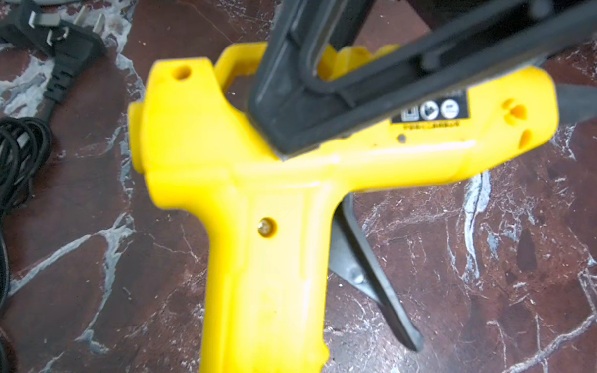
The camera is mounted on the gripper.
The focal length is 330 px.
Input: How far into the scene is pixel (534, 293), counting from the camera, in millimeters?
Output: 238
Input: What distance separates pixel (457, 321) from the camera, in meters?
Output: 0.21
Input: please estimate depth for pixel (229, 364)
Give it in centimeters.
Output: 7
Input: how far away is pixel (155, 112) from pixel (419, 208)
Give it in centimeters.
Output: 20
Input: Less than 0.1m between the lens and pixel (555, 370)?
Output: no
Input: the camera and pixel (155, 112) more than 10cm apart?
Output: no
